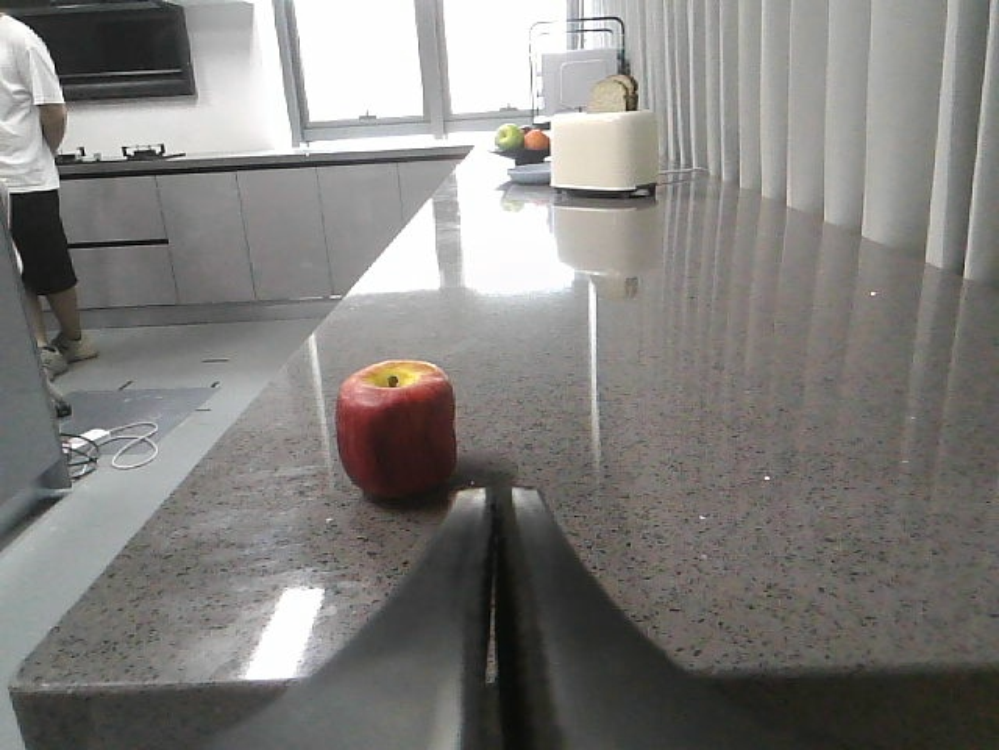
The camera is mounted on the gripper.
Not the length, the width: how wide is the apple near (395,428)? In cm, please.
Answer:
6.4 centimeters
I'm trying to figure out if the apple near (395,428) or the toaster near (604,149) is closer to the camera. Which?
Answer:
the apple
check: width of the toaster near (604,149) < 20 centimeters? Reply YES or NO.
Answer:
YES
